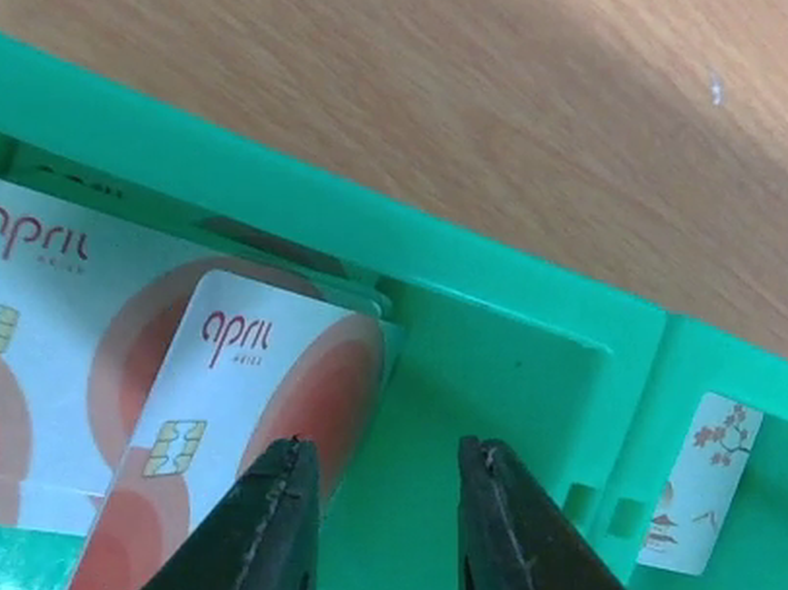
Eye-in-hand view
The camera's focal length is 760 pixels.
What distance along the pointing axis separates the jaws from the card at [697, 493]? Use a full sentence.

Moving straight along its axis, the tool tip reaches the level of the card at [697, 493] after 9.0 cm.

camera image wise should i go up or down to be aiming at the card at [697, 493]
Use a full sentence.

To face the card at [697, 493] head-on, the arm should shift in its camera frame down.

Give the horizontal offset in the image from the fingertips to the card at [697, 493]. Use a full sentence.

The left/right displacement of the card at [697, 493] relative to the tool tip is 8.8 cm right.

